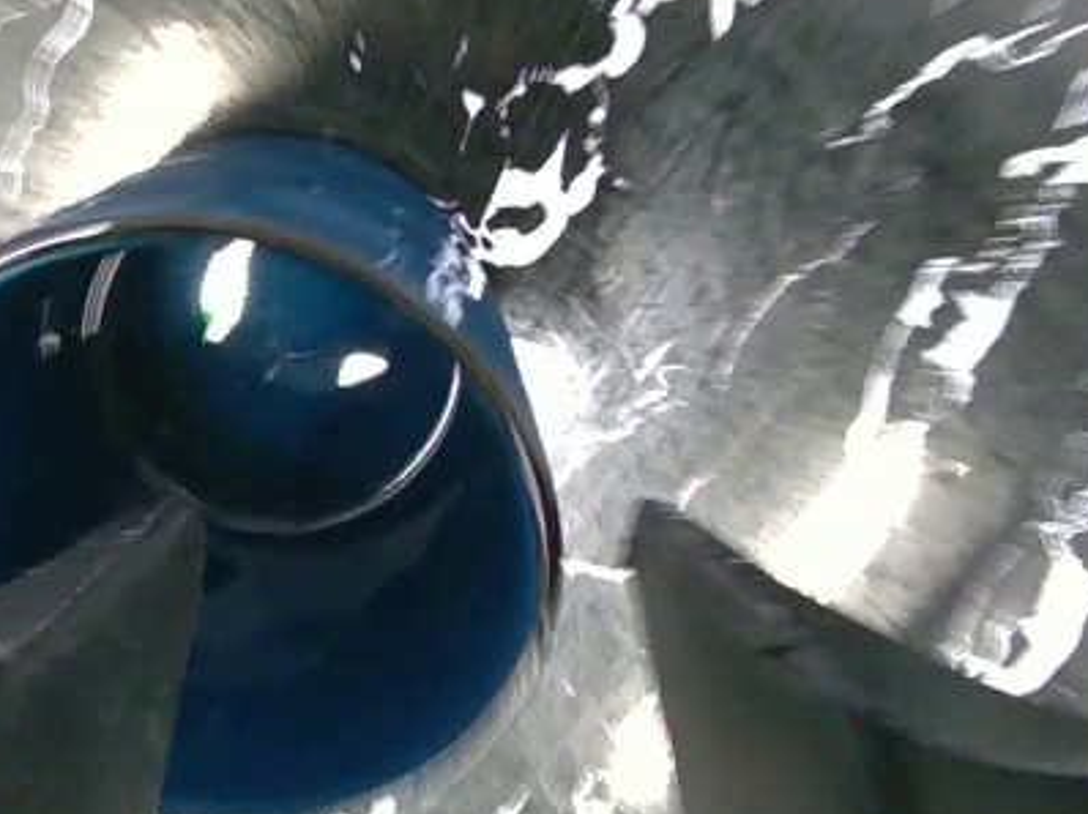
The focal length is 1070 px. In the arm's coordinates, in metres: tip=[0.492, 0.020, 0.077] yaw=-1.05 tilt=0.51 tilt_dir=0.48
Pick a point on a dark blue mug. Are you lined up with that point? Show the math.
Dark blue mug: at (252, 334)
Where the gripper would land: (413, 380)
Error right in the image ≈ -0.030 m
Error up in the image ≈ 0.008 m
Image right, in the arm's axes = (cos(yaw), sin(yaw)) = (cos(-1.05), sin(-1.05)) = (0.498, -0.867)
Image up, in the arm's axes = (-sin(yaw), cos(yaw)) = (0.867, 0.498)
Move = error right · image right + error up · image up = -0.030 · (0.498, -0.867) + 0.008 · (0.867, 0.498) = (-0.008, 0.030) m
New position = tip + move = (0.492, 0.020) + (-0.008, 0.030) = (0.484, 0.050) m
Distance to move = √((-0.008)² + 0.030²) = 0.031 m
Lined up (within 0.02 m)? 0.031 ≥ 0.02, so no
